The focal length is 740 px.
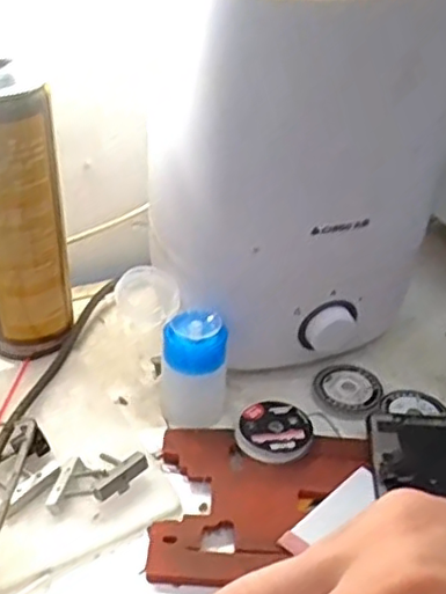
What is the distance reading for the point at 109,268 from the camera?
62.8 centimetres

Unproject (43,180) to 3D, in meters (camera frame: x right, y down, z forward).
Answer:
(-0.111, -0.072, 0.457)

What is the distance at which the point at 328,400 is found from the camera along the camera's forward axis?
507mm

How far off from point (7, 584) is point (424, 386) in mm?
319

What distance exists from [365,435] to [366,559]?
329mm

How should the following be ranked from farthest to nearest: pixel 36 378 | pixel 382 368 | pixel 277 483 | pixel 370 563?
1. pixel 382 368
2. pixel 36 378
3. pixel 277 483
4. pixel 370 563

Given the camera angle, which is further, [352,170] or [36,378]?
[36,378]

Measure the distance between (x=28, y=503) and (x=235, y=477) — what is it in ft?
0.41

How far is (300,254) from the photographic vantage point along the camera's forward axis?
1.506 ft

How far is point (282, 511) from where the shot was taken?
0.42m

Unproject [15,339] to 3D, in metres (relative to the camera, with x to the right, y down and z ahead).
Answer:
(-0.147, 0.030, 0.515)

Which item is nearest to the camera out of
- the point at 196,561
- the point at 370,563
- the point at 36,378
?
the point at 370,563

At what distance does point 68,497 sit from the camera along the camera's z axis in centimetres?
42.2

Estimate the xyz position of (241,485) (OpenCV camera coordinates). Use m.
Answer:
(0.011, 0.114, 0.438)

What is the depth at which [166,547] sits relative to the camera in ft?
1.33

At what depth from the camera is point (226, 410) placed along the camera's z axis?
0.50m

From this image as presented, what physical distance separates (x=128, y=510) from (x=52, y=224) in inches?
7.43

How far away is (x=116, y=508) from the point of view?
42.6cm

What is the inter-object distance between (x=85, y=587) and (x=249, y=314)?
19.3 cm

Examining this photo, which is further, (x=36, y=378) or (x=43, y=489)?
(x=36, y=378)

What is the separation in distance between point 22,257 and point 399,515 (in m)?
0.37

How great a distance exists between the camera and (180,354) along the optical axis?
0.46m

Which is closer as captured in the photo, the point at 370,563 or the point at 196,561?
the point at 370,563
